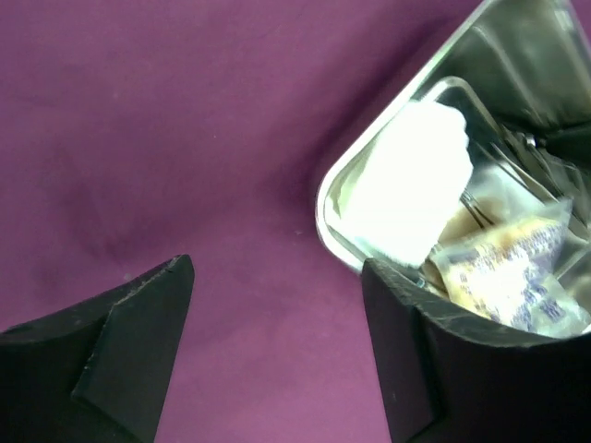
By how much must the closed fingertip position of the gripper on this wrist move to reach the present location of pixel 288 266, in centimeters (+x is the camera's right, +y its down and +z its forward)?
(0.5, 1.0, 8.5)

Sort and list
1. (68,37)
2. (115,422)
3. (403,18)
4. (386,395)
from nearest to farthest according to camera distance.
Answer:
(115,422), (386,395), (68,37), (403,18)

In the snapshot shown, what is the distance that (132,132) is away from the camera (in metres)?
0.190

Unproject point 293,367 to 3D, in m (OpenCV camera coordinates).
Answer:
(0.003, 0.103, 0.261)

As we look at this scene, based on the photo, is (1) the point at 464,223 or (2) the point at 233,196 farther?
(1) the point at 464,223

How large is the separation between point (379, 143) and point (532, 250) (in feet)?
0.414

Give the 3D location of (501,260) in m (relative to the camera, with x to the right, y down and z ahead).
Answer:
(0.133, 0.022, 0.225)

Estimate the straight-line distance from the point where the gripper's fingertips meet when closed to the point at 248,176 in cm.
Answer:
7.8

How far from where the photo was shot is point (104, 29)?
0.569 ft

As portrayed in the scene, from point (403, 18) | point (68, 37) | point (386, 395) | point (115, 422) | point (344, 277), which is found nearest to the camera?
point (115, 422)

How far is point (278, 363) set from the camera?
0.841ft

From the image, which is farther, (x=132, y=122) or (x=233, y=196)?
(x=233, y=196)

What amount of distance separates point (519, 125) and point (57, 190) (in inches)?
11.03

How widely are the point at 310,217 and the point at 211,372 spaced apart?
12.6 cm

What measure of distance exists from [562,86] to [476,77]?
47mm

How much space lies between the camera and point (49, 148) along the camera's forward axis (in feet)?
0.604

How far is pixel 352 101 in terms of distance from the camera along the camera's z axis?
210 millimetres

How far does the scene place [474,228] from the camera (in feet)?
0.823

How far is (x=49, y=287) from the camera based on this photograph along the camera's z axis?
0.675ft

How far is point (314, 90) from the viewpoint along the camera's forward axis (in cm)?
20.4

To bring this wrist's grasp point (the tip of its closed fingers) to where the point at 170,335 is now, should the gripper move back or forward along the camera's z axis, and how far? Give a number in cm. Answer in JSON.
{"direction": "back", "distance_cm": 3.0}

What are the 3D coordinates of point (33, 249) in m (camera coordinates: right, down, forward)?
(-0.141, 0.014, 0.198)

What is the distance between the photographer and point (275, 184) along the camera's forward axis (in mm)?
216

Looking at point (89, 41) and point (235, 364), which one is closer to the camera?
point (89, 41)

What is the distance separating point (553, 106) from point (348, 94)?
12.7 centimetres

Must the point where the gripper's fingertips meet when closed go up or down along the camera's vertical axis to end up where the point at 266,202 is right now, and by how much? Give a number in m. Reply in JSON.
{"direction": "up", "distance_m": 0.030}

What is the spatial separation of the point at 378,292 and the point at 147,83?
0.155m
